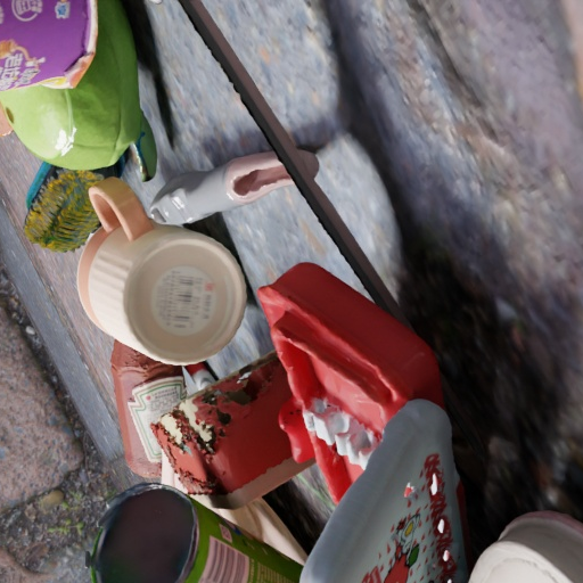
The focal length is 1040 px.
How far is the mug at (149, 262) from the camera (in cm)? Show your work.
Endpoints: (87, 241), (235, 334)
True span ≈ 10.8 cm
Apparent span = √((235 − 87)² + (334 − 241)²) = 175 px
Distance = focal length × true span ÷ apparent span = 1040 × 10.8 ÷ 175 = 64.2 cm
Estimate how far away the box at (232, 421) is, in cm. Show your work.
Endpoints: (163, 457), (291, 390)
True span ≈ 8.1 cm
Apparent span = √((291 − 163)² + (457 − 390)²) = 144 px
Distance = focal length × true span ÷ apparent span = 1040 × 8.1 ÷ 144 = 58.5 cm
